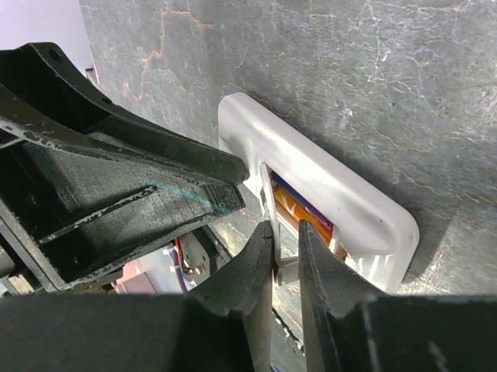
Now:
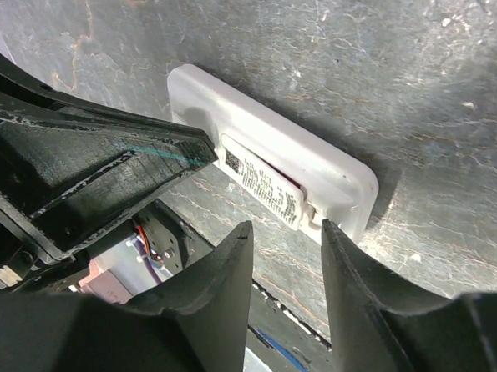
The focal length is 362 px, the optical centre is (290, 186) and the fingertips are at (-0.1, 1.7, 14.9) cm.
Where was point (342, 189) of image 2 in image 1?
[377, 234]
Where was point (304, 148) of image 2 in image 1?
[344, 187]
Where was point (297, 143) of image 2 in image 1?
[338, 181]
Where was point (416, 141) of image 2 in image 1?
[471, 202]
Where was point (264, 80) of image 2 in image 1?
[314, 114]
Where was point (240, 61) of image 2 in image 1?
[294, 92]
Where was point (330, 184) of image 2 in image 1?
[364, 227]
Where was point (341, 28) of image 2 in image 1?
[401, 71]
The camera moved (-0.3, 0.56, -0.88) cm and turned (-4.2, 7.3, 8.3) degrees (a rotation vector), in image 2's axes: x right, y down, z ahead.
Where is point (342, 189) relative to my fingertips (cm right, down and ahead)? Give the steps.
Same point in image 1: (377, 234)
Lens distortion: small
Without the rotation = (377, 234) rotated by (4.2, -7.3, -8.3) degrees = (333, 197)
Shift in x = 333 - 342 = -9 px, too small to triangulate
Depth: about 14.5 cm
Right of the camera = (x - centre x) * depth / focal length = (342 - 290) * 14.5 / 362 = 2.1 cm
Down from the camera = (y - centre y) * depth / focal length = (189 - 186) * 14.5 / 362 = 0.1 cm
From the fingertips = (right, down, depth) - fingertips = (2.1, 0.1, 14.5) - (-0.1, 1.7, 14.9) = (2.2, -1.6, -0.4) cm
Between the fingers? maybe
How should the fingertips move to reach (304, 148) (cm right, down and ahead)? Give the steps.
Same point in image 1: (344, 187)
Lens distortion: small, but the parallax is too slight for a reliable depth
Depth: about 15.1 cm
Right of the camera = (x - centre x) * depth / focal length = (304 - 290) * 15.1 / 362 = 0.6 cm
Down from the camera = (y - centre y) * depth / focal length = (148 - 186) * 15.1 / 362 = -1.6 cm
From the fingertips = (right, down, depth) - fingertips = (0.6, -1.6, 15.1) - (-0.1, 1.7, 14.9) = (0.7, -3.3, 0.2) cm
Between the fingers? no
